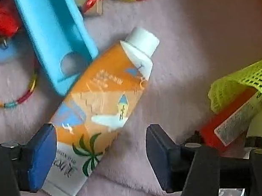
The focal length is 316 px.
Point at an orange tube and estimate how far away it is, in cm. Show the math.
Pixel: (103, 96)
Edge pixels: (68, 92), (122, 129)
Size in the image = √((122 - 68)² + (129 - 92)²) = 65 px
Actual size ≈ 3.5 cm
Distance = focal length × actual size / size in the image = 316 × 3.5 / 65 = 17.0 cm
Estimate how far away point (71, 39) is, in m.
0.20
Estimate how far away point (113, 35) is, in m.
0.20
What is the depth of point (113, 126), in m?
0.17
